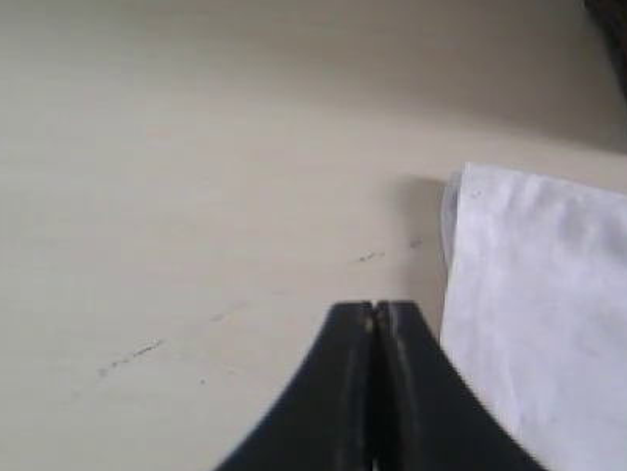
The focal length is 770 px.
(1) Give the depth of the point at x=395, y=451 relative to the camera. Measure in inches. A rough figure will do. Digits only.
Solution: 3
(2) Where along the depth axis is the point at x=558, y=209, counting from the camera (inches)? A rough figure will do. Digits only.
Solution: 16
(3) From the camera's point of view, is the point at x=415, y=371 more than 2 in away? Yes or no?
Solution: yes
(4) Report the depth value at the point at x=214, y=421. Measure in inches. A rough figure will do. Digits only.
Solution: 13
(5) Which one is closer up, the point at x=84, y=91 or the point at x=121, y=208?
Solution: point at x=121, y=208
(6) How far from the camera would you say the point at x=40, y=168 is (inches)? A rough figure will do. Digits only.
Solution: 17
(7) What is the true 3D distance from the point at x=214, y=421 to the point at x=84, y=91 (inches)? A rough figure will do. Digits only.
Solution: 11
